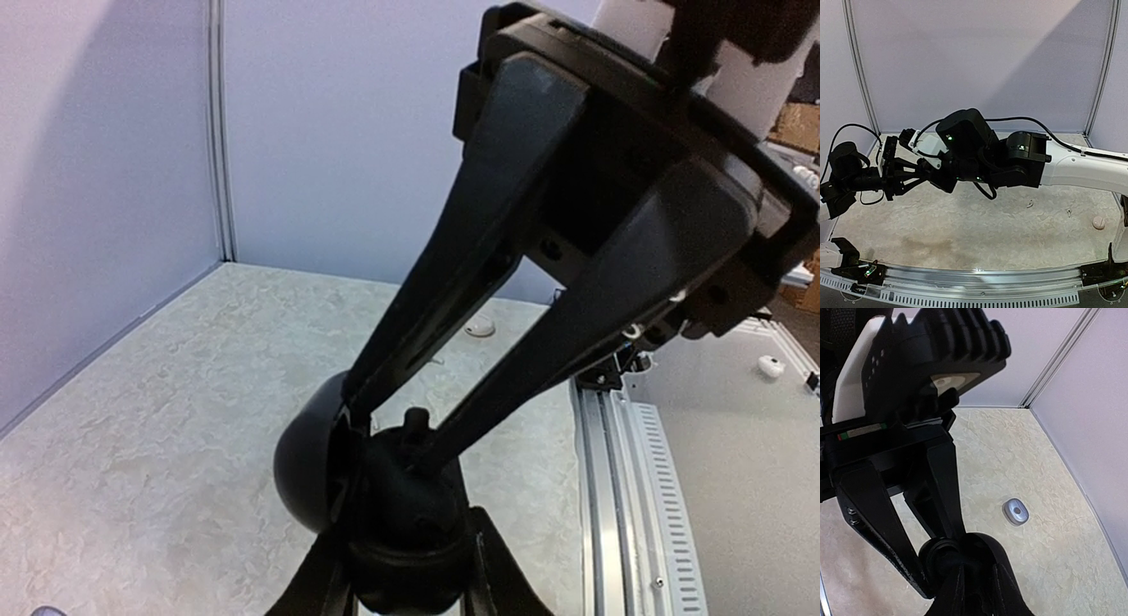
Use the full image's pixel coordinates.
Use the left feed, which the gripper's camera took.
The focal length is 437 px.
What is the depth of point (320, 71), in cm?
74.9
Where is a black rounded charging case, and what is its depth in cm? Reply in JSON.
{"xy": [312, 464], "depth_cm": 7.0}
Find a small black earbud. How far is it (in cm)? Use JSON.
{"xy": [416, 422], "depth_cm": 10.2}
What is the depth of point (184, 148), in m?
0.77
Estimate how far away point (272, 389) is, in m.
0.55
